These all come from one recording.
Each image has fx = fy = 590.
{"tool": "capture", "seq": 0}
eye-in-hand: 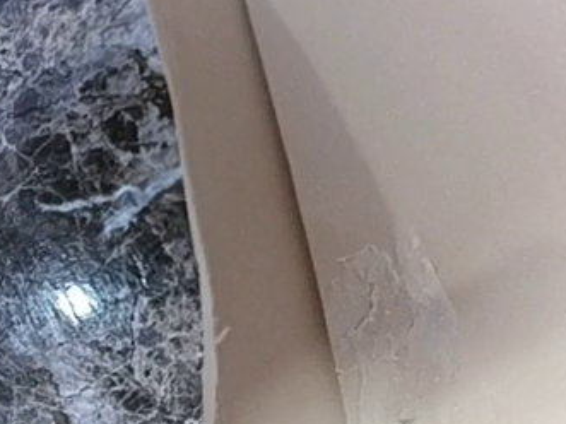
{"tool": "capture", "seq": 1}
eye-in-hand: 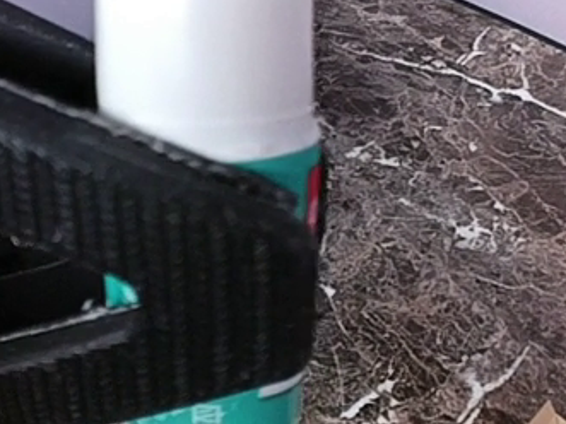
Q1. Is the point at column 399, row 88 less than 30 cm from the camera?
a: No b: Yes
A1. a: No

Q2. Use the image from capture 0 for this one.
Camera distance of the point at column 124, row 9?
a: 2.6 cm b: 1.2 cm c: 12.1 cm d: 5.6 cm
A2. c: 12.1 cm

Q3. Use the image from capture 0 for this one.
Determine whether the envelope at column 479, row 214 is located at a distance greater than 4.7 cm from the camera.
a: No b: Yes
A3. b: Yes

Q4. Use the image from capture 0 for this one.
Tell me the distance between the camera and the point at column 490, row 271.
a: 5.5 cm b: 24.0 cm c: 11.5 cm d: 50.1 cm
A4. c: 11.5 cm

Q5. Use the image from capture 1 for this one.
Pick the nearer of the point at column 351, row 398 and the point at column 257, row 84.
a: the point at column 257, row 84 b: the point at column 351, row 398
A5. a: the point at column 257, row 84

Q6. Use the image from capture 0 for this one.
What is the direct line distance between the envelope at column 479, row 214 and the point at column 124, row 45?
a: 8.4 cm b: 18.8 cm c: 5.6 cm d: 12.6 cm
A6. a: 8.4 cm

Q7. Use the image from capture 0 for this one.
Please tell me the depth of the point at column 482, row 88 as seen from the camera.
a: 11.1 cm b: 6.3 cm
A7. a: 11.1 cm

